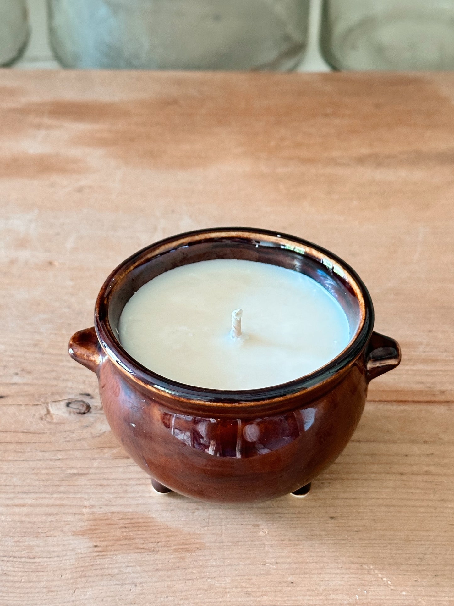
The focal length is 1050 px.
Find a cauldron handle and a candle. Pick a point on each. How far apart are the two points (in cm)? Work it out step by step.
Cauldron handle: pixel (381, 355), depth ≈ 39.3 cm
Candle: pixel (233, 324), depth ≈ 38.4 cm
Gap in the image plane ≈ 5.7 cm
Depth gap = 39.3 - 38.4 = 0.9 cm
Straight-line distance = sqrt(gap in the image plane^2 + depth gap^2) = sqrt(5.7^2 + 0.9^2) = 5.8 cm
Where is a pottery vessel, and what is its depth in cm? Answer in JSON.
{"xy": [233, 419], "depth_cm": 35.4}
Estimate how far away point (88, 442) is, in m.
0.44
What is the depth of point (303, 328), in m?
0.40
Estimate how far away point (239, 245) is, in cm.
42.9
